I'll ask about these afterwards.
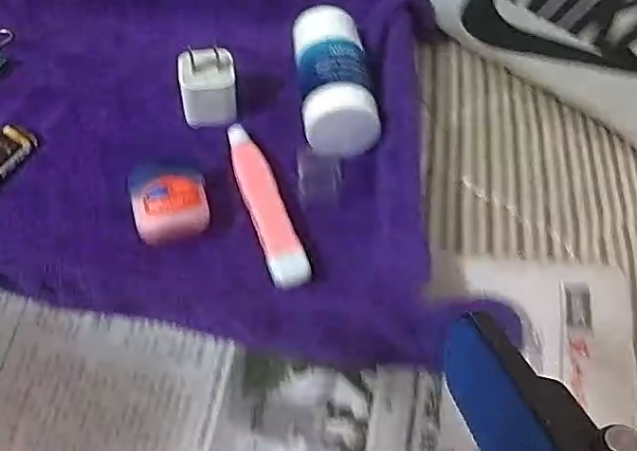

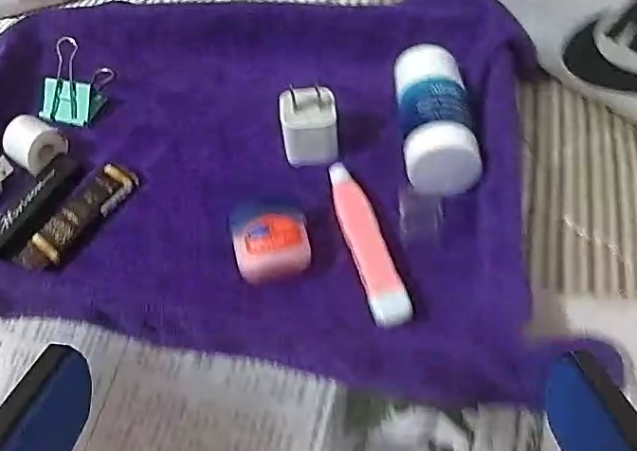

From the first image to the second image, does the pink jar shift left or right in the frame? right
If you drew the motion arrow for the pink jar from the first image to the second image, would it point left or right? right
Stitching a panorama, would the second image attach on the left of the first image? yes
